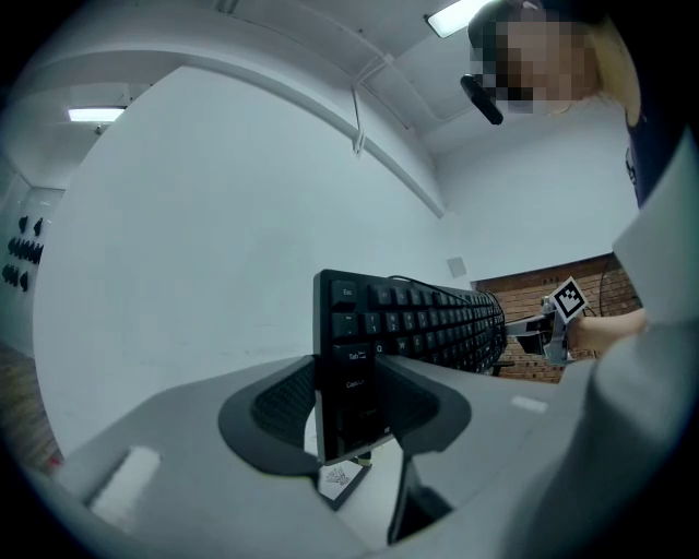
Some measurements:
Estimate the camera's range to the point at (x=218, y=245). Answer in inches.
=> Roughly 13.5 inches
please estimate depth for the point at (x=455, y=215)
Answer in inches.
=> Roughly 64.1 inches
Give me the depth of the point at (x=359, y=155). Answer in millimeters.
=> Roughly 818 millimeters
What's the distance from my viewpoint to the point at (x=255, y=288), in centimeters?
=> Roughly 39.0 centimeters
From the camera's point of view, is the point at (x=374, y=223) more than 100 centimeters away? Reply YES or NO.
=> NO
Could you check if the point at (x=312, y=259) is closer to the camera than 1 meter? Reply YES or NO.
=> YES
